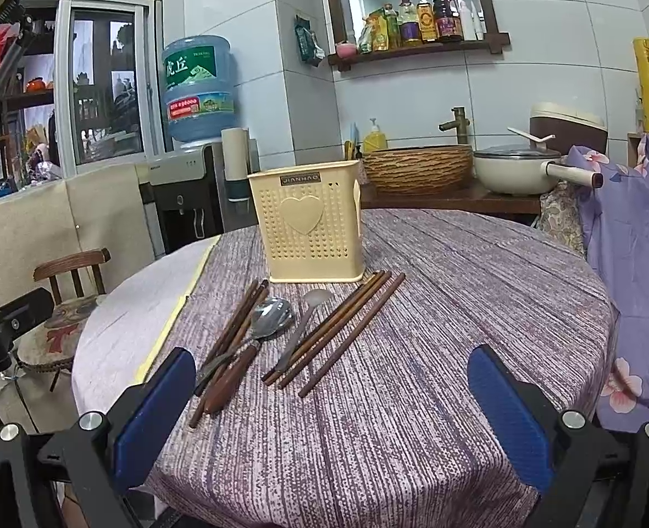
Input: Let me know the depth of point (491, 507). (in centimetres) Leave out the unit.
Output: 16.6
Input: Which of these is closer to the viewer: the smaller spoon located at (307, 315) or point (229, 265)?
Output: smaller spoon located at (307, 315)
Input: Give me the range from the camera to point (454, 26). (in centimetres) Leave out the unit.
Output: 95.5
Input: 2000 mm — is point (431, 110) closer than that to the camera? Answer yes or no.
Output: Yes.
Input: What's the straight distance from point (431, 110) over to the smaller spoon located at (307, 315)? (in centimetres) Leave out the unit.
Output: 118.5
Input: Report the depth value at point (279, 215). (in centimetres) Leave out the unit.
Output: 43.8
